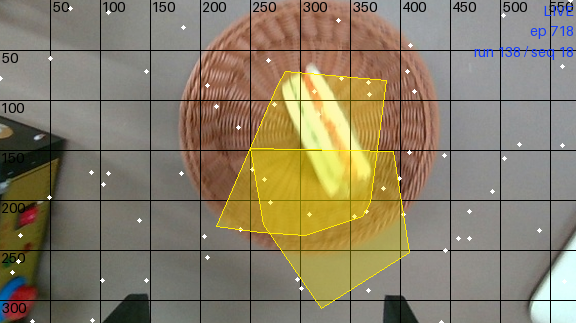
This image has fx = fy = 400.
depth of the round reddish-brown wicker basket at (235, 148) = 0.495 m
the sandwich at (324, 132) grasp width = 0.051 m
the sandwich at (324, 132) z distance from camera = 0.408 m
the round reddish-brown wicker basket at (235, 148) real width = 0.289 m
